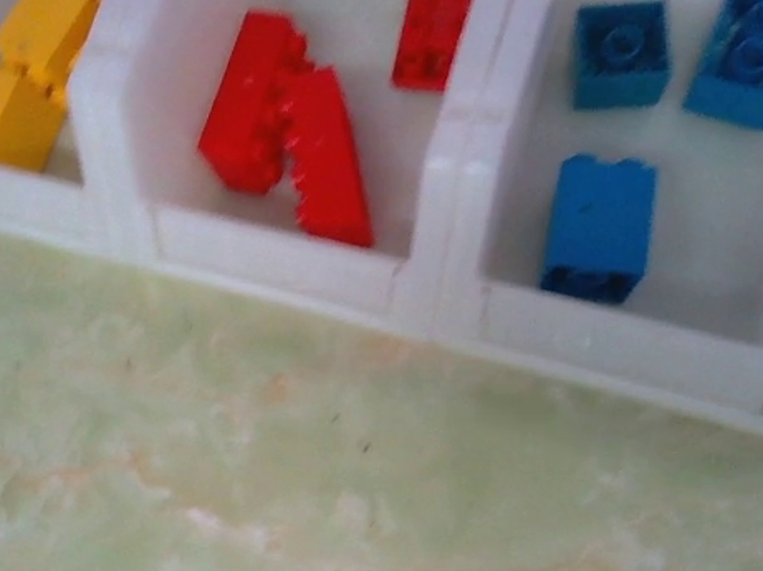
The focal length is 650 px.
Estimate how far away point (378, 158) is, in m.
0.267
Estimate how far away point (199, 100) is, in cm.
24.3
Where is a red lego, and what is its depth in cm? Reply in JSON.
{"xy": [239, 144], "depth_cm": 24.5}
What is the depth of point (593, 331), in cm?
19.9
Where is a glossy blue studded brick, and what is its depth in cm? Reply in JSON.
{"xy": [621, 63], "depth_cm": 23.7}
